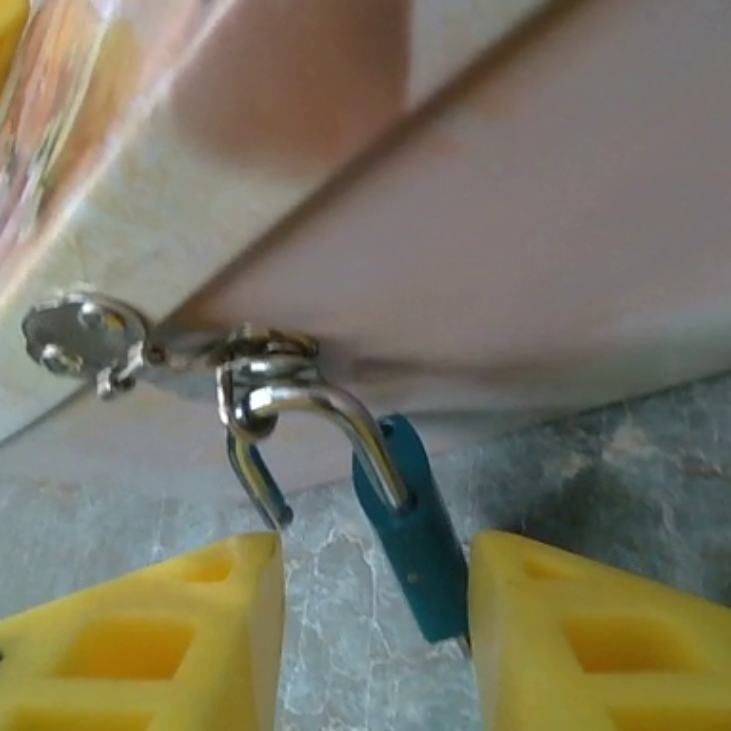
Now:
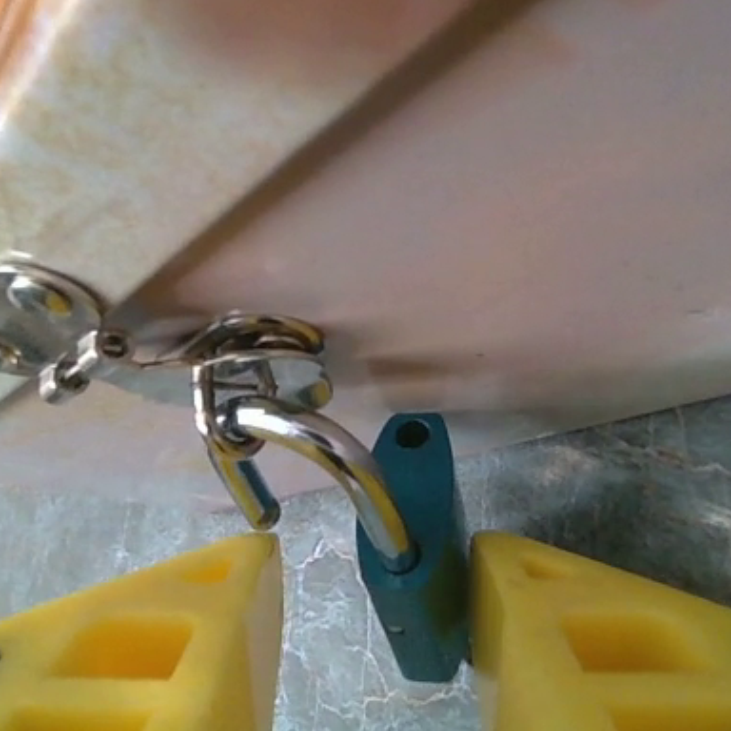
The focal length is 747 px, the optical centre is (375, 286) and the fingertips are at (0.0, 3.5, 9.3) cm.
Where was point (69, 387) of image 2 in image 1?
[120, 387]
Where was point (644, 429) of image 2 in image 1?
[598, 420]
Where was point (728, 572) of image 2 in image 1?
[661, 536]
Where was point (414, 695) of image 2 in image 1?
[412, 655]
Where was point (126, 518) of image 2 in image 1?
[160, 515]
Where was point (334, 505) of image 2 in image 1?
[345, 495]
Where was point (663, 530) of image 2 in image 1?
[612, 504]
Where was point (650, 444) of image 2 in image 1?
[603, 432]
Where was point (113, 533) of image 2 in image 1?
[148, 530]
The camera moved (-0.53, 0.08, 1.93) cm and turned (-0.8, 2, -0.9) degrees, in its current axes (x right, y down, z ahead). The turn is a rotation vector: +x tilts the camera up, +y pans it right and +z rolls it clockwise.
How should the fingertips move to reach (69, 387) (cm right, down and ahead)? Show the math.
In image 1: (120, 387)
Lens distortion: small
Corrected for the turn = (120, 387) rotated by (0.8, -2, 0.9) degrees = (90, 373)
Parallax in x = 90 - 69 = 21 px
Pixels from centre = 90 - 375 = -285 px
Depth = (focal length * move right - pixels from centre * move ahead) / parallax = (747 * (-0.53) - (-285) * 1.93) / 21 = (-395.91 - (-550.05)) / 21 = 154.14 / 21 = 7.3 cm
Right of the camera = (x - centre x) * depth / focal length = (69 - 375) * 7.3 / 747 = -3.0 cm
Down from the camera = (y - centre y) * depth / focal length = (387 - 286) * 7.3 / 747 = 1.0 cm
Offset = (right, down, depth) - fingertips = (-3.0, 1.0, 7.3) - (0.0, 3.5, 9.3) = (-3.0, -2.5, -2.0) cm
Would closing now pinch that exact spot? no
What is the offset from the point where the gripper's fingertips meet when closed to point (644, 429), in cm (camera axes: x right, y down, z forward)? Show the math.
In image 1: (598, 420)
Lens distortion: small
Corrected for the turn = (598, 420) rotated by (0.8, -2, 0.9) degrees = (567, 411)
Parallax in x = 567 - 644 = -77 px
Pixels from centre = 567 - 375 = 192 px
Depth = (focal length * move right - pixels from centre * move ahead) / parallax = (747 * (-0.53) - 192 * 1.93) / (-77) = (-395.91 - 370.56) / (-77) = -766.47 / (-77) = 10.0 cm
Right of the camera = (x - centre x) * depth / focal length = (644 - 375) * 10.0 / 747 = 3.6 cm
Down from the camera = (y - centre y) * depth / focal length = (429 - 286) * 10.0 / 747 = 1.9 cm
Offset = (right, down, depth) - fingertips = (3.6, 1.9, 10.0) - (0.0, 3.5, 9.3) = (3.6, -1.6, 0.7) cm
Would closing now pinch that exact spot? maybe
